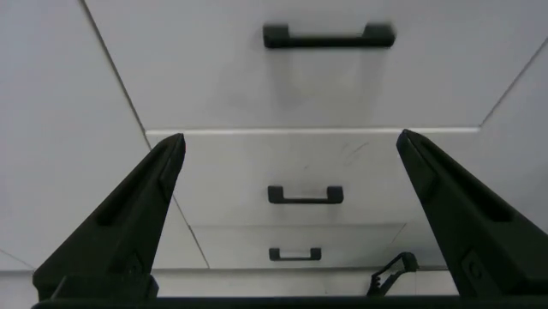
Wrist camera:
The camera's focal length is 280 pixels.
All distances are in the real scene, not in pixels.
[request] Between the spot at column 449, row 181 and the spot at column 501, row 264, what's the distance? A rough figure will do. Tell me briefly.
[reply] roughly 0.03 m
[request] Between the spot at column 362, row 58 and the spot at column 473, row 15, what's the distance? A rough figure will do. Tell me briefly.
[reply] roughly 0.09 m
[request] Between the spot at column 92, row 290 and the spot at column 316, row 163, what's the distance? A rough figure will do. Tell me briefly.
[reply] roughly 0.30 m
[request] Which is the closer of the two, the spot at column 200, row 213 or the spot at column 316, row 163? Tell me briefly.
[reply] Pretty sure it's the spot at column 316, row 163.
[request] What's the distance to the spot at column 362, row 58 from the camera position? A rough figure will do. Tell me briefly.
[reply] Approximately 0.25 m.
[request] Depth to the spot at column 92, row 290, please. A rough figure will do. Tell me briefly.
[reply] 0.06 m.
